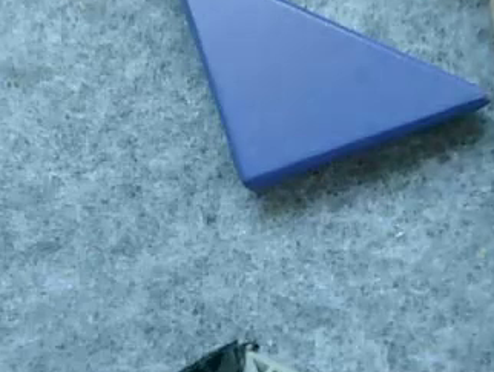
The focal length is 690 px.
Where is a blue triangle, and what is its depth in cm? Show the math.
Position in the image: (313, 82)
Edges: (257, 189), (331, 22)
Apparent size = sqrt((331 - 257)**2 + (189 - 22)**2) = 183 px
Actual size ~ 3.3 cm
Depth = focal length * actual size / apparent size = 690 * 3.3 / 183 = 12.4 cm
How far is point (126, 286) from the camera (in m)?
0.136
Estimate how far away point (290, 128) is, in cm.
12.4
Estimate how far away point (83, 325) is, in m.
0.137
